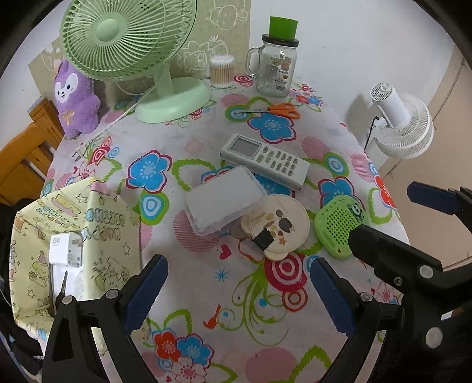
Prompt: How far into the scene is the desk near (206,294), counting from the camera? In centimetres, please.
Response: Around 17.6 centimetres.

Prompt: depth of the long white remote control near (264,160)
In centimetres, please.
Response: Approximately 23.3 centimetres.

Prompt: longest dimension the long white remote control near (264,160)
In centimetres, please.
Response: I'd guess 12.0 centimetres.

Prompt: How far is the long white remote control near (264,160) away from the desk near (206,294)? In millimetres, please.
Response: It's about 180 millimetres.

